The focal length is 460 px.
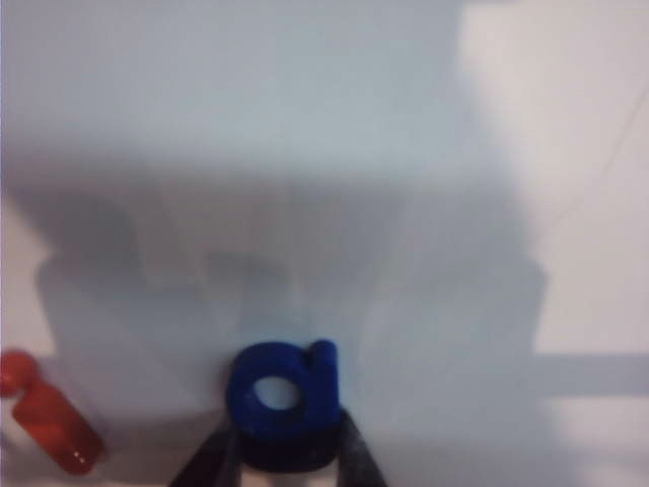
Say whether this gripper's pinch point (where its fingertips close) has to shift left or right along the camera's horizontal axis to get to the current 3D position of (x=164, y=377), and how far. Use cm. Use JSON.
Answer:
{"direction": "left", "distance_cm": 2.5}

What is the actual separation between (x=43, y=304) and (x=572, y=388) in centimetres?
10.8

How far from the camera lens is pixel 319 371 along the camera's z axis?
0.089 meters

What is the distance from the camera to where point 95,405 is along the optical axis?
9.9cm

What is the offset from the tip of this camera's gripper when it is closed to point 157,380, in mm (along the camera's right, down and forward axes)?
(-27, -8, 0)

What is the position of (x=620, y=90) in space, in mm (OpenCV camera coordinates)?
(46, -24, 73)

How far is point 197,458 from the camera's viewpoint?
0.264ft

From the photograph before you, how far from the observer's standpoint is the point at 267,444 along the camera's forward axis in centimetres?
9.3

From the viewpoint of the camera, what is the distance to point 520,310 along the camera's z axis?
90 mm

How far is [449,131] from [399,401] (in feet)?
0.189

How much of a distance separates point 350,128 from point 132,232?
1.67 inches

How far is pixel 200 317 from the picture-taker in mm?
90

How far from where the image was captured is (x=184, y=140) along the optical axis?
7.5 cm

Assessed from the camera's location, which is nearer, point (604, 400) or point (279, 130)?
point (279, 130)

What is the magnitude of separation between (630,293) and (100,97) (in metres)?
0.100

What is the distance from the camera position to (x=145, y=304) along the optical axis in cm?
8.8

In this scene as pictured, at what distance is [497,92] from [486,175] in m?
0.013

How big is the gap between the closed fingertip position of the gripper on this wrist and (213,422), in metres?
0.018

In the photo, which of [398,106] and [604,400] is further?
[604,400]

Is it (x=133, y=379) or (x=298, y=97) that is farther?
(x=133, y=379)

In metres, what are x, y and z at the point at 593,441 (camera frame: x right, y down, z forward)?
(0.060, 0.046, 0.105)

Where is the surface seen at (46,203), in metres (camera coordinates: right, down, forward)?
(-0.049, -0.007, 0.080)

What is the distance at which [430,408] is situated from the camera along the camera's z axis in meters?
0.100
